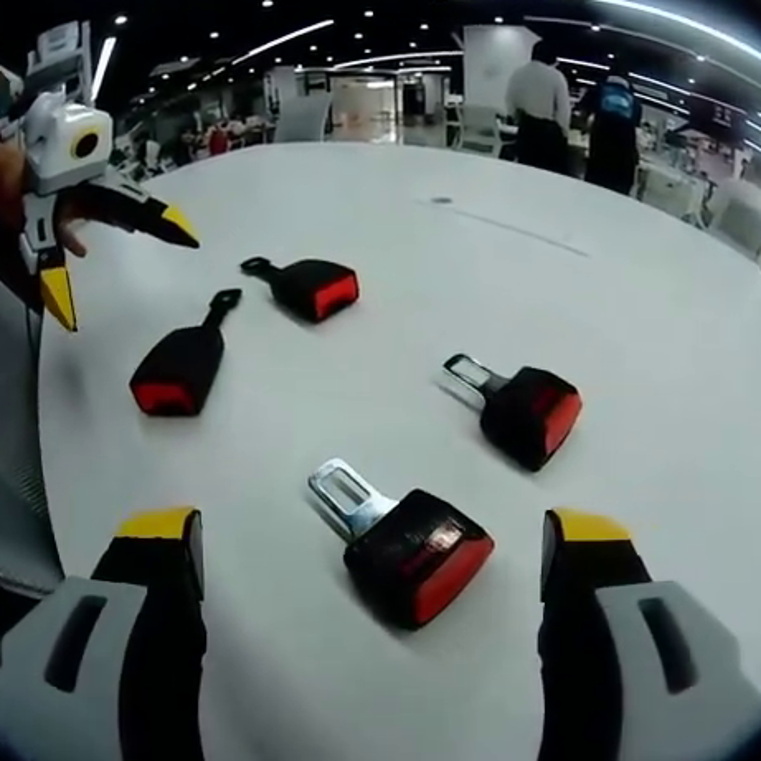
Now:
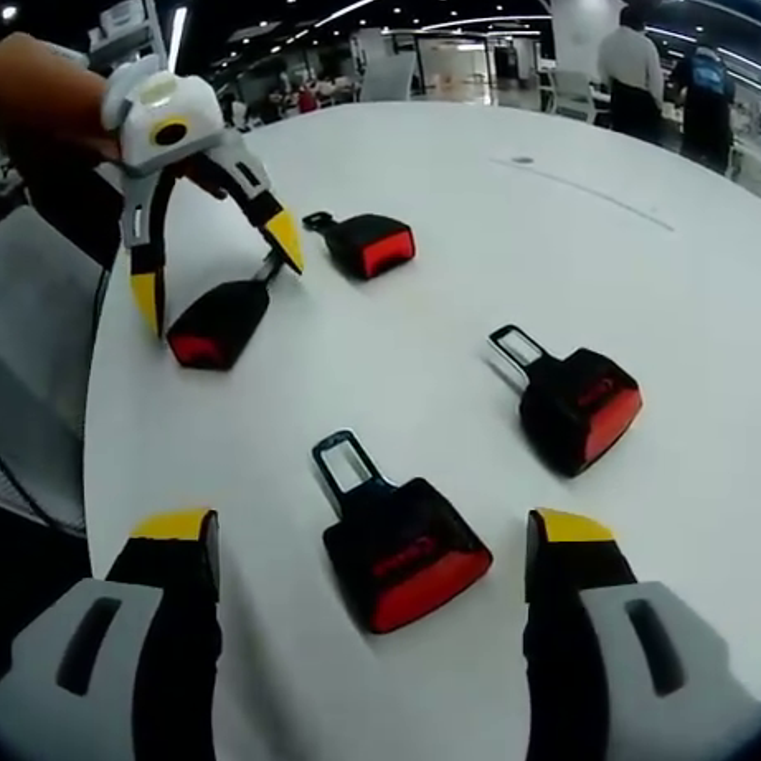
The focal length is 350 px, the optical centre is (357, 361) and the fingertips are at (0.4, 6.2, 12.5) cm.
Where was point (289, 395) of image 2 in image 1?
[268, 434]
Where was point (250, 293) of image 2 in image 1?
[209, 339]
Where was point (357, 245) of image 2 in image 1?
[307, 289]
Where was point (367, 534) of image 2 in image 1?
[384, 542]
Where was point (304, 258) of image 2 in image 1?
[248, 303]
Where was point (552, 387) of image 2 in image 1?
[508, 401]
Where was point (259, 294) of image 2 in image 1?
[218, 340]
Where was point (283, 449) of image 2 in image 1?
[274, 484]
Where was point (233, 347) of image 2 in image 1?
[199, 392]
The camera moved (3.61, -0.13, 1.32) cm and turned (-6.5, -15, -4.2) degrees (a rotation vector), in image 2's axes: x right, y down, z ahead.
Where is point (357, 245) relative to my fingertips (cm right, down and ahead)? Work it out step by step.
In image 1: (307, 289)
Lens distortion: small
Corrected for the turn = (307, 289) rotated by (6.5, 15, 4.2) degrees = (406, 246)
Disparity in x = 406 - 357 = 49 px
Pixels from centre = 406 - 357 = 49 px
Depth = (focal length * move right - pixels from centre * move ahead) / disparity = (350 * 3.61 - 49 * 1.32) / 49 = (1263.5 - 64.68) / 49 = 1198.82 / 49 = 24.5 cm
Right of the camera ≈ 0.0 cm
Down from the camera ≈ -8.5 cm
From the fingertips = (right, down, depth) - fingertips = (0.0, -8.5, 24.5) - (0.4, 6.2, 12.5) = (-0.4, -14.7, 12.0) cm
If I closed now, would that point be between the fingertips? no
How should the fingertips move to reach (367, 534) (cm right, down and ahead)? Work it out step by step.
In image 1: (384, 542)
Lens distortion: significant, but it mostly cancels in the depth
Corrected for the turn = (384, 542) rotated by (6.5, 15, 4.2) degrees = (464, 507)
Disparity in x = 464 - 367 = 97 px
Pixels from centre = 464 - 357 = 107 px
Depth = (focal length * move right - pixels from centre * move ahead) / disparity = (350 * 3.61 - 107 * 1.32) / 97 = (1263.5 - 141.24) / 97 = 1122.26 / 97 = 11.6 cm
Right of the camera ≈ 0.3 cm
Down from the camera ≈ 6.4 cm
From the fingertips = (right, down, depth) - fingertips = (0.3, 6.4, 11.6) - (0.4, 6.2, 12.5) = (-0.1, 0.2, -0.9) cm
If I closed now, would that point be between the fingertips? yes
